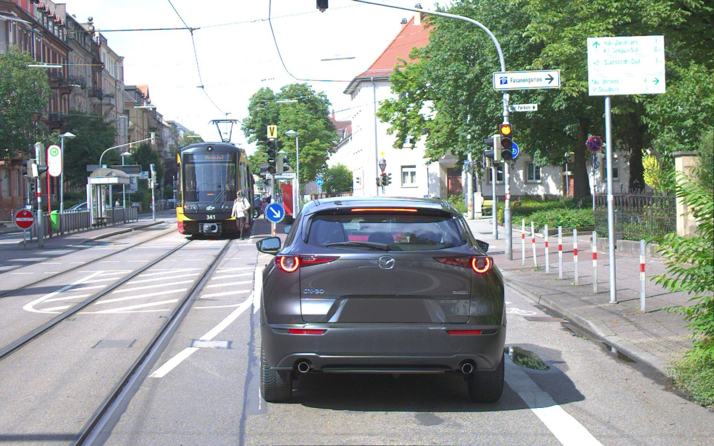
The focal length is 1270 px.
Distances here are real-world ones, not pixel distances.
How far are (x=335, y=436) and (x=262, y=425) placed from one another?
0.55 meters

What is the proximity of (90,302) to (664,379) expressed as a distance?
9.80 metres

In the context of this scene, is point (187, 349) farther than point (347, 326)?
Yes

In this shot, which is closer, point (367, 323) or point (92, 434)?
point (92, 434)

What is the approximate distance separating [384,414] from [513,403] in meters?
1.20

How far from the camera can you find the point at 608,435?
8540 mm

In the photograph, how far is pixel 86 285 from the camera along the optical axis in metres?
22.5

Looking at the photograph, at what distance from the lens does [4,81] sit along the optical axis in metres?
70.2

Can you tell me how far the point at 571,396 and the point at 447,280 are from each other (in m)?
2.07

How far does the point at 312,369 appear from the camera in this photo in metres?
8.70

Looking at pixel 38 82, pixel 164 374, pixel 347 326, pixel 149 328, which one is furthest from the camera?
pixel 38 82

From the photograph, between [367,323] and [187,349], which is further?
[187,349]

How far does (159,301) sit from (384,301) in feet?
33.5

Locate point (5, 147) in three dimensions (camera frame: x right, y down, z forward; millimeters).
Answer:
(-20301, -4090, 73954)

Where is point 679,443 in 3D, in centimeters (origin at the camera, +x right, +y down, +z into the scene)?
(208, 143, 815)

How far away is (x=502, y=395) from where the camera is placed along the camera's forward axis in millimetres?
9036

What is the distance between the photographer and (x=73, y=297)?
19310mm

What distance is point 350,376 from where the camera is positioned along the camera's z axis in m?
8.90

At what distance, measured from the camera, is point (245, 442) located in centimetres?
804

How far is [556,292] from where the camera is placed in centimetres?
1959

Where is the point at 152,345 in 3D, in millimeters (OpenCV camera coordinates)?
(-2066, 1293, 13018)

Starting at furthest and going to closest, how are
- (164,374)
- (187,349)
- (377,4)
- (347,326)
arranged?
(377,4) > (187,349) > (164,374) > (347,326)

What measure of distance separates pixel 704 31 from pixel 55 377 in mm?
28067
